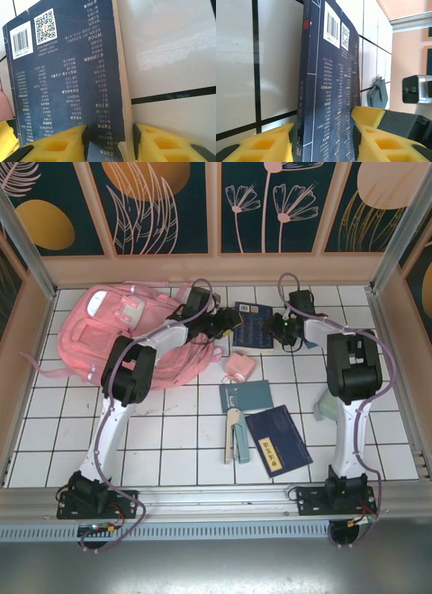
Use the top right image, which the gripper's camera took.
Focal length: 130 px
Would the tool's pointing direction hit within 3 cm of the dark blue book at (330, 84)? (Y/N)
Y.
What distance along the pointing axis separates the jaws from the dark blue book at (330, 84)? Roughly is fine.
0.04 m.
